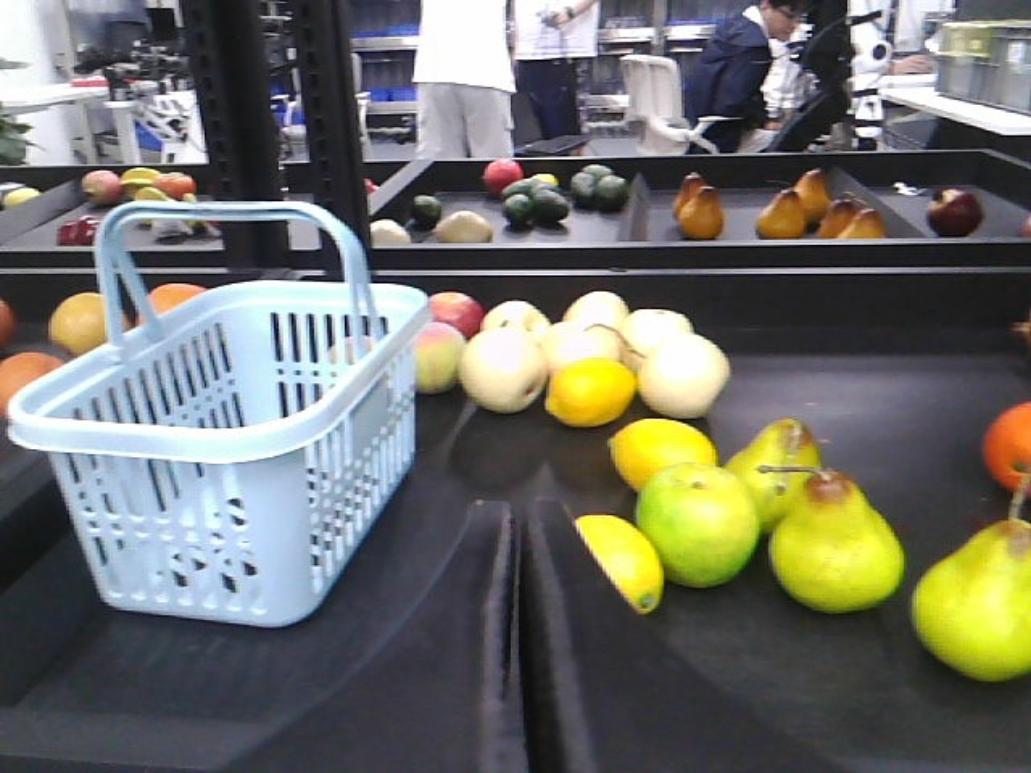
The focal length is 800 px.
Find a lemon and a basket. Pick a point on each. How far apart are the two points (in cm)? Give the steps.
Lemon: pixel (624, 554), depth ≈ 49.8 cm
Basket: pixel (231, 443), depth ≈ 42.9 cm
Difference across the image ≈ 23.3 cm
Depth difference = 49.8 - 42.9 = 6.9 cm
Straight-line distance = sqrt(difference across the image^2 + depth difference^2) = sqrt(23.3^2 + 6.9^2) = 24.3 cm
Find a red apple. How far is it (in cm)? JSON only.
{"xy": [459, 310], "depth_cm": 90.0}
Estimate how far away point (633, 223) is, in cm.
134.1
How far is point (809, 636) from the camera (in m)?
0.496
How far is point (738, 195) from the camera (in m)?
1.650
